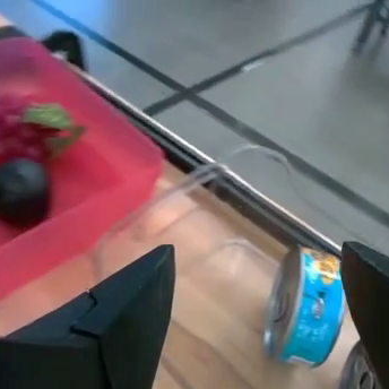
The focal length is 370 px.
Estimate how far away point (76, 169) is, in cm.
38.4
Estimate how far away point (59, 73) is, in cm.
40.4
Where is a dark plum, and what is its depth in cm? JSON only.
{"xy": [19, 188], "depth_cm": 29.9}
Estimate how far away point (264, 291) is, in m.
0.333
